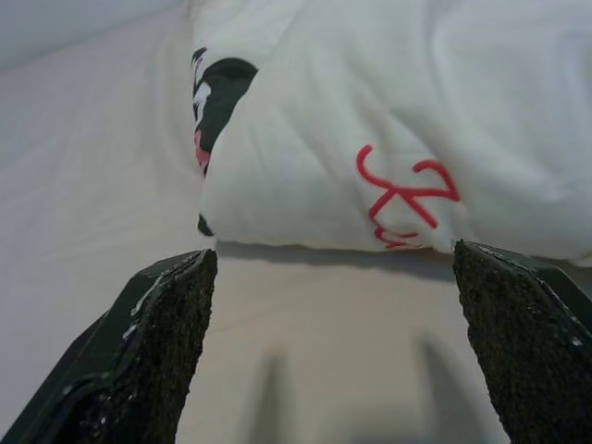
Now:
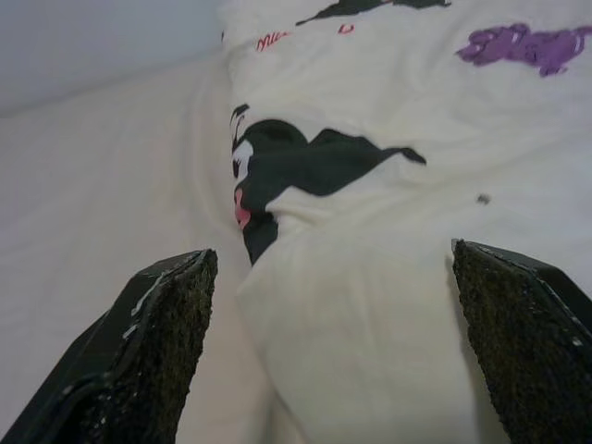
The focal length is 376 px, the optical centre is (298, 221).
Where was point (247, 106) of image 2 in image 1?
[205, 49]
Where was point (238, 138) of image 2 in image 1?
[197, 81]
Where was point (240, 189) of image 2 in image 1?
[199, 130]
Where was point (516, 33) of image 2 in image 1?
out of view
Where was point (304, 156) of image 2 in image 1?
hidden
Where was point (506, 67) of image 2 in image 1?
out of view
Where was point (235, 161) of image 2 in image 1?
[194, 104]
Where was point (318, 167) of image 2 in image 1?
hidden
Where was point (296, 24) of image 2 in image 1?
out of view
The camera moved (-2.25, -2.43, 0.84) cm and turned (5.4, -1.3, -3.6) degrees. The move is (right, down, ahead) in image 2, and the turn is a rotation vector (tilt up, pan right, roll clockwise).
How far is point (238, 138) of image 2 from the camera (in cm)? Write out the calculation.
In image 1: (197, 81)
Lens distortion: small
With the camera's turn undone = (197, 81) rotated by (-5.4, 1.3, 3.6) degrees = (217, 115)
Shift in y = 115 − 138 = -23 px
Pixels from centre = 115 − 221 = -106 px
Depth = (focal length × move down − pixels from centre × move ahead) ÷ shift = (376 × (-2.43) − (-106) × 0.84) ÷ (-23) = (-913.68 − (-89.04)) ÷ (-23) = -824.64 ÷ (-23) = 35.9 cm
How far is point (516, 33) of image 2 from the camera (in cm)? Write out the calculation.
In image 1: out of view, so can't triangulate
Estimated depth ≈ 35.3 cm
